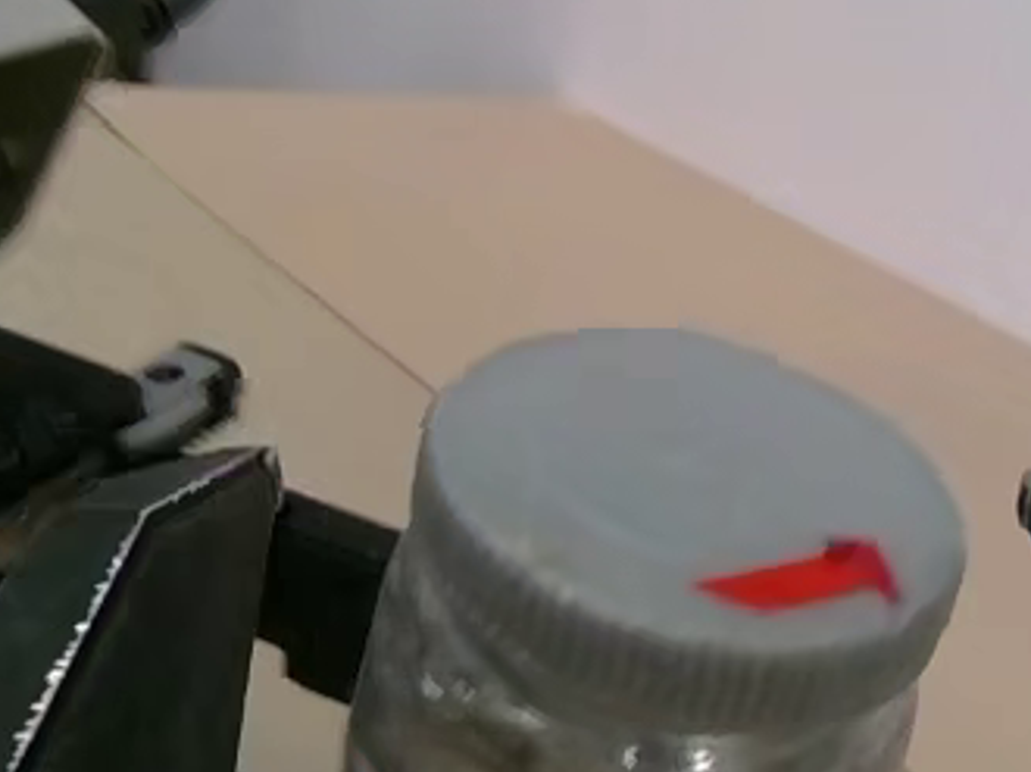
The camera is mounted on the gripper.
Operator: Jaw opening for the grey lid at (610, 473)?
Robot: 45 millimeters
